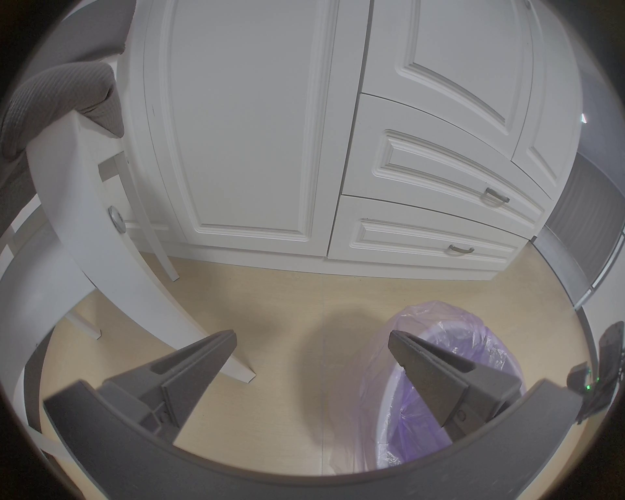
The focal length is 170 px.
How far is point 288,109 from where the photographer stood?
0.216 m

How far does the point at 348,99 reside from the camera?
0.201 m

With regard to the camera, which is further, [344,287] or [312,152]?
[344,287]

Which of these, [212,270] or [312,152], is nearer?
[312,152]

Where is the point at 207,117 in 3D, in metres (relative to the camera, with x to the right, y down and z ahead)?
(-0.179, -0.229, 0.213)

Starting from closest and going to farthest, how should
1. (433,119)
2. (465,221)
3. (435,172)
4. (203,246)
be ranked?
1. (433,119)
2. (435,172)
3. (465,221)
4. (203,246)

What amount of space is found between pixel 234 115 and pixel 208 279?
0.421 m

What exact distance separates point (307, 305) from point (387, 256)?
0.248m

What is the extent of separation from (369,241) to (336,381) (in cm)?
32.7

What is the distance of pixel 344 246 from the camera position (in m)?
0.412

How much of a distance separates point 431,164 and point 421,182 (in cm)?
4.2

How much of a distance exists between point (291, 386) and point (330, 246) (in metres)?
0.324

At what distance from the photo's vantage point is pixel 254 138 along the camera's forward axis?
246 millimetres

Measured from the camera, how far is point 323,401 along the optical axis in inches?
10.46

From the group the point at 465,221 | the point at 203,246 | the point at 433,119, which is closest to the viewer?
the point at 433,119

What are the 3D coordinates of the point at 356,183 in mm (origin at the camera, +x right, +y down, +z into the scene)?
(84, -126, 297)

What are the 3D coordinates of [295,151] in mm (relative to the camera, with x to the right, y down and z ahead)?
(-29, -170, 263)

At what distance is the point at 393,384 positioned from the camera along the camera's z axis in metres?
0.119

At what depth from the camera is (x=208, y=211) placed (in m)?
0.347

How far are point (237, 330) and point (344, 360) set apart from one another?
25.7 cm

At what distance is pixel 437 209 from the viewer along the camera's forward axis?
320mm

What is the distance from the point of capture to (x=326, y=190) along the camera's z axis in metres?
0.313
